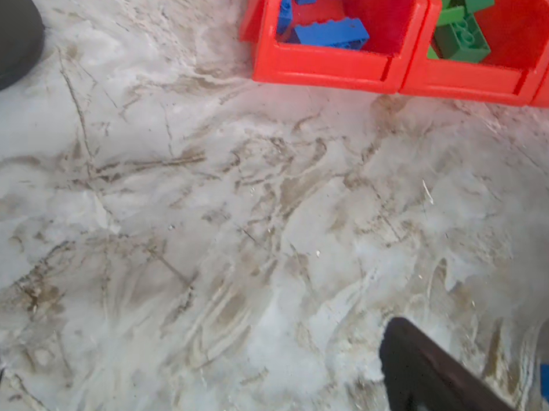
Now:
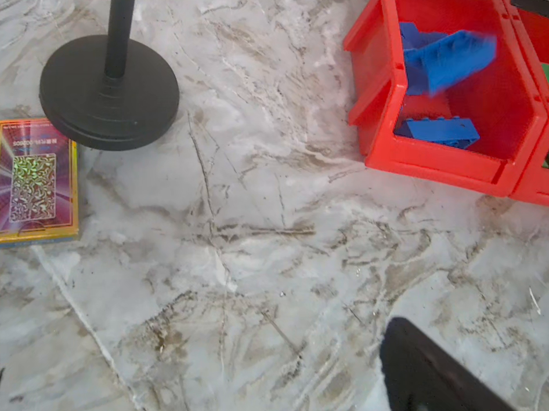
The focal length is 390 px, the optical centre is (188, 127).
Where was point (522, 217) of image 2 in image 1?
[415, 113]
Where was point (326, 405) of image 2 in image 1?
[220, 331]
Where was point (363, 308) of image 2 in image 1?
[257, 227]
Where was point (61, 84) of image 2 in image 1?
out of view
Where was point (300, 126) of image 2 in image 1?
[188, 49]
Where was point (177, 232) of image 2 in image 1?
[49, 181]
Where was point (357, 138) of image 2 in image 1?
[249, 55]
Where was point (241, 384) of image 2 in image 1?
[127, 327]
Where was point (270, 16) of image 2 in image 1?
out of view
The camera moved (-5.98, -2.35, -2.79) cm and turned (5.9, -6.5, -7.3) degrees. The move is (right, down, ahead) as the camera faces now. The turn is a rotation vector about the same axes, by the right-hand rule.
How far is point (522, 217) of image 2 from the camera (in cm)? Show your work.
Same point in image 1: (415, 113)
Lens distortion: small, but non-square pixels can throw off triangulation
Estimated depth ≈ 34.1 cm
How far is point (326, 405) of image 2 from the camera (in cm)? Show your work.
Same point in image 1: (220, 331)
Lens distortion: small, but non-square pixels can throw off triangulation
Estimated depth ≈ 25.0 cm
